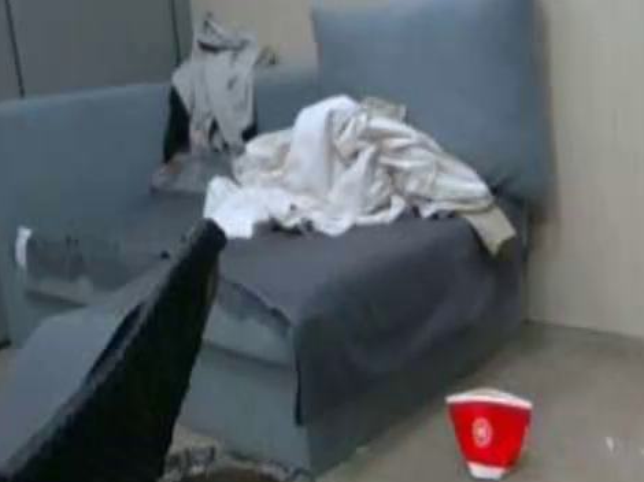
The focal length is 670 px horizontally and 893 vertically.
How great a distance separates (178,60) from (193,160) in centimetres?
40.5

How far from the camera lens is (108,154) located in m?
2.21

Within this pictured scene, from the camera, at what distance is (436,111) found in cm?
157.8

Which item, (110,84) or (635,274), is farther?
(110,84)

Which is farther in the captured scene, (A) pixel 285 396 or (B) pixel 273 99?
(B) pixel 273 99

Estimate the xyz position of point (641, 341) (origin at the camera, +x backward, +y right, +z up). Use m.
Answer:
(-1.450, 0.739, -0.176)

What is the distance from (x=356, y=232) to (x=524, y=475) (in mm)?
525

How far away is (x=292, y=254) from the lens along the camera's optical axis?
4.352ft

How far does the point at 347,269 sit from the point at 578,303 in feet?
2.25

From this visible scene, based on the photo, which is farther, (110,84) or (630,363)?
(110,84)

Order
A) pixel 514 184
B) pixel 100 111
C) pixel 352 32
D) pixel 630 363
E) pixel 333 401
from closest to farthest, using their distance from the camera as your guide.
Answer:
1. pixel 333 401
2. pixel 630 363
3. pixel 514 184
4. pixel 352 32
5. pixel 100 111

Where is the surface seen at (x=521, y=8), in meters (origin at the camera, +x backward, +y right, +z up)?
(-1.460, 0.443, 0.390)

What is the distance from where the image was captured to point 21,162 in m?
2.08

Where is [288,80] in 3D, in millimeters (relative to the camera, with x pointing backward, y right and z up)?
(-1984, -88, 342)

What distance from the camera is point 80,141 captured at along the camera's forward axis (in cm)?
216.5

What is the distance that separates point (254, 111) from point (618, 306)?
45.03 inches

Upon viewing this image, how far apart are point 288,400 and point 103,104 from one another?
1282 millimetres

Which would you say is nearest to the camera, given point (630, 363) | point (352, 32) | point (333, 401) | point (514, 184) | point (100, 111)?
point (333, 401)

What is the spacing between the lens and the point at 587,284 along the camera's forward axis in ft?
5.06

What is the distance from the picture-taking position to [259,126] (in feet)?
6.83

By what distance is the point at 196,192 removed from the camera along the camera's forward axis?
6.933 feet

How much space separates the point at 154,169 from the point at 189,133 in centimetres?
14.3

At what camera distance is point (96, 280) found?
164.8 centimetres
